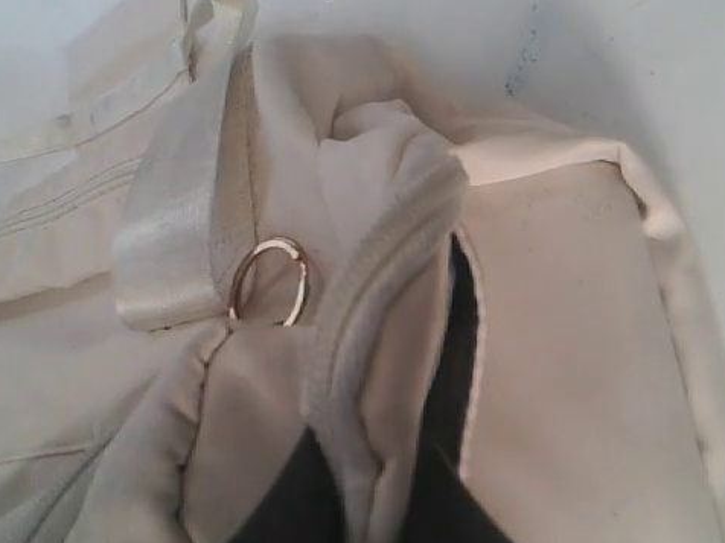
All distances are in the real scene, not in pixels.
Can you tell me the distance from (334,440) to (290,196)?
0.458 feet

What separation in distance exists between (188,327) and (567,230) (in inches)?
5.00

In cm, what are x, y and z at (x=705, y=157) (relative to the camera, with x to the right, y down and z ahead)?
(9.4, -3.1, 20.7)

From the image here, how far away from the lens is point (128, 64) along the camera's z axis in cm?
36.0

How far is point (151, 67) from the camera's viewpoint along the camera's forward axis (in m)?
0.34

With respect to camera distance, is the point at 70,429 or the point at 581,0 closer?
the point at 581,0

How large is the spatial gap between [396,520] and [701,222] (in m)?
0.16

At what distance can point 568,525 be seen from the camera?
0.20 m

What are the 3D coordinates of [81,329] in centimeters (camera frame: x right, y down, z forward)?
(-11.5, 2.4, 30.8)

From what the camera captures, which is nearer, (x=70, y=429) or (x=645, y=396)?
(x=645, y=396)

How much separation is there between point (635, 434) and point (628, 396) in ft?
0.03

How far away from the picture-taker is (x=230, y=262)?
0.24 m

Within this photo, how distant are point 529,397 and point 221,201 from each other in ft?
0.36

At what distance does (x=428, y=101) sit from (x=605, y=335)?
9.4 centimetres

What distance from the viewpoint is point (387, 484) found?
0.09 metres

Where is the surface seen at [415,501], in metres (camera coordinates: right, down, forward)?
(0.006, 0.027, 0.089)

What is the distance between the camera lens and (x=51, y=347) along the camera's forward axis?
1.038 ft

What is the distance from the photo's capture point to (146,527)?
0.22 meters

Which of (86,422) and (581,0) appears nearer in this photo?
(581,0)

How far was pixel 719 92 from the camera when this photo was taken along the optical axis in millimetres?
204

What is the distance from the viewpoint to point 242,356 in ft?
0.74
